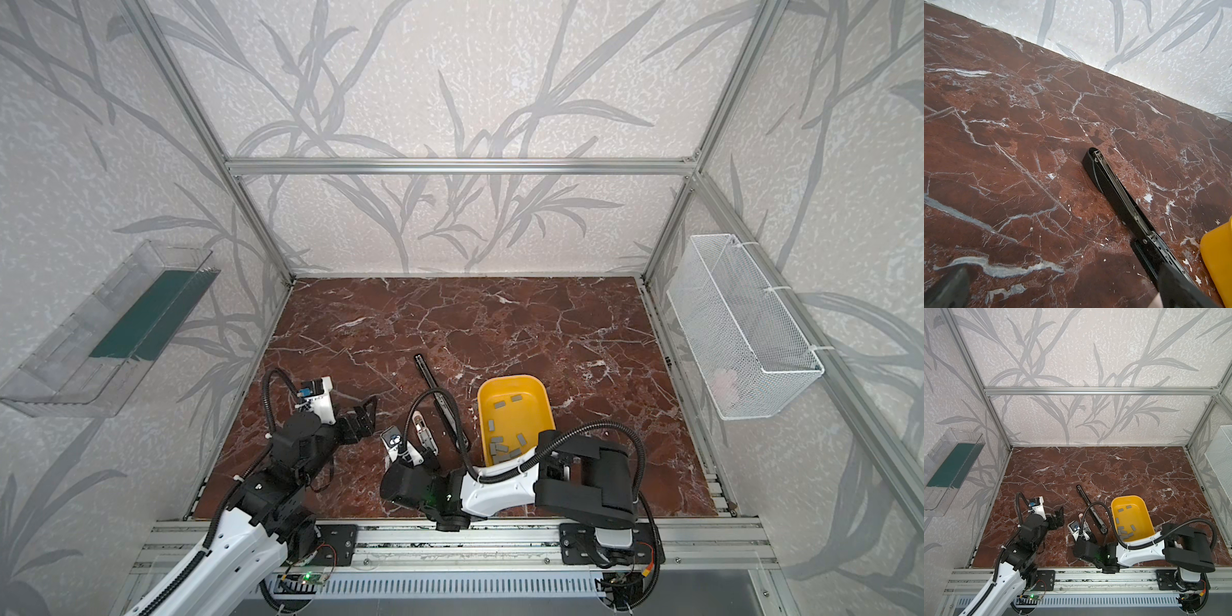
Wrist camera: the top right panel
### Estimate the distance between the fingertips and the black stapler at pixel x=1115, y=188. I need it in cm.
around 19.8 centimeters

